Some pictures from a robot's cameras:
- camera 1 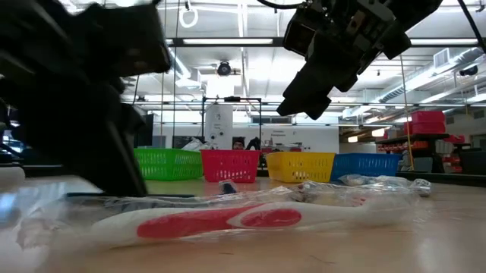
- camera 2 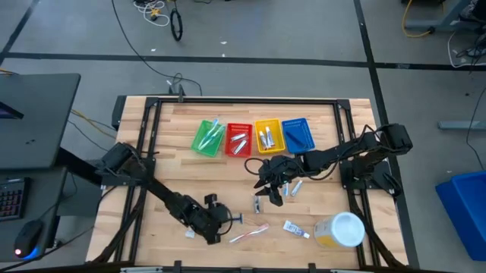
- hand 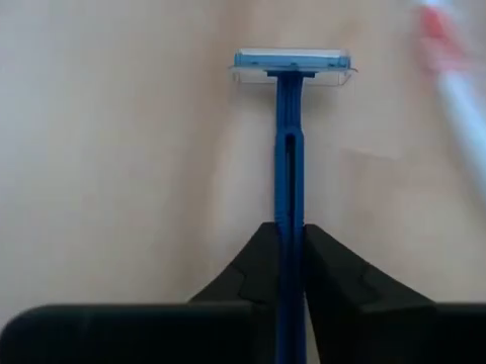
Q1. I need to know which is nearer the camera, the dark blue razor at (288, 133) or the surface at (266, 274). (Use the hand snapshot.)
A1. The surface at (266, 274)

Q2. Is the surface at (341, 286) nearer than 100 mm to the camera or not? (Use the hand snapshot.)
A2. Yes

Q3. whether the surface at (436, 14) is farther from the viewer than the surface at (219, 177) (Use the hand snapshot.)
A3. Yes

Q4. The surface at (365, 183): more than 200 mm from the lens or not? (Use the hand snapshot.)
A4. No

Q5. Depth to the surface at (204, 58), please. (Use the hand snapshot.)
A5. 128 mm

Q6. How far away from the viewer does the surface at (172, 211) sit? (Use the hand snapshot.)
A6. 112 mm

